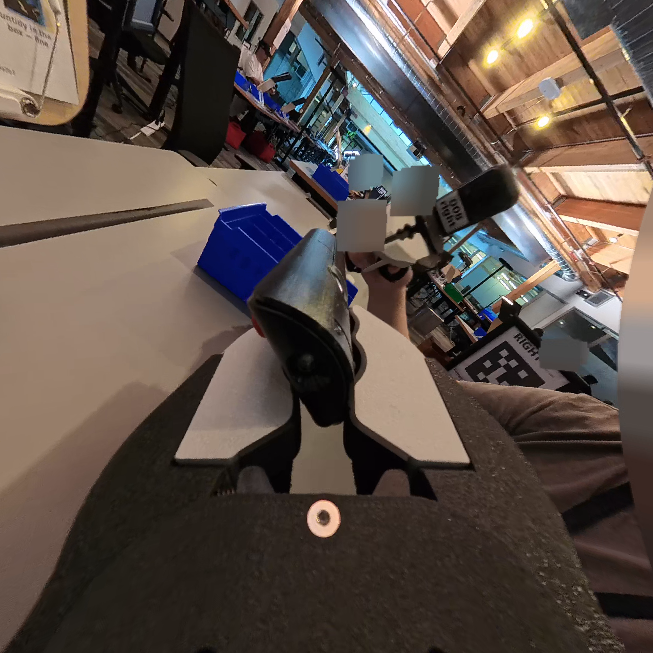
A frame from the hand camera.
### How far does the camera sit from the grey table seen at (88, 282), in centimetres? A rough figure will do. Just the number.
30

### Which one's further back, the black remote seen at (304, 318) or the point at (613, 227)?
point at (613, 227)

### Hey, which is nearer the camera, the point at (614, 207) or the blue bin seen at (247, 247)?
blue bin seen at (247, 247)

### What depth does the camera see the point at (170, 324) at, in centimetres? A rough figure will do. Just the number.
34

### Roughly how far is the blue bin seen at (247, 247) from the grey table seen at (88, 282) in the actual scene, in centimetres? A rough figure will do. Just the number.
20

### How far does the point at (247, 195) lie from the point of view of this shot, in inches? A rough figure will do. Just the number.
38

